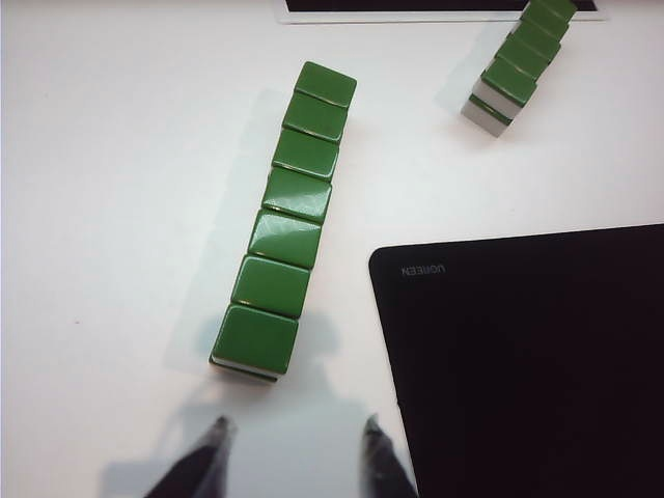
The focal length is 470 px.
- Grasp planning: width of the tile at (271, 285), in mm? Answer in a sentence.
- The tile at (271, 285) measures 42 millimeters across.
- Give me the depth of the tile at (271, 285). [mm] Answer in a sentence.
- The range from the camera to the tile at (271, 285) is 288 millimeters.
